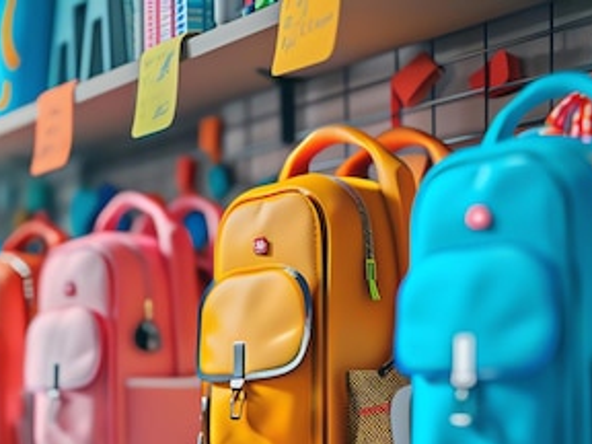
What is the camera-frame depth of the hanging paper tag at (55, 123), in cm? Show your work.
Opposite edges: (57, 86), (49, 173)
Real span across the view ≈ 12.7 cm
Apparent span = sqrt((57 - 49)^2 + (173 - 86)^2) = 87 px
Focal length ≈ 1310 px
Distance from the camera = focal length * real span / apparent span = 1310 * 12.7 / 87 = 191.2 cm
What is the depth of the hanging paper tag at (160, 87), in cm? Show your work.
Opposite edges: (162, 41), (152, 134)
Real span across the view ≈ 12.0 cm
Apparent span = sqrt((162 - 152)^2 + (134 - 41)^2) = 94 px
Distance from the camera = focal length * real span / apparent span = 1310 * 12.0 / 94 = 167.2 cm
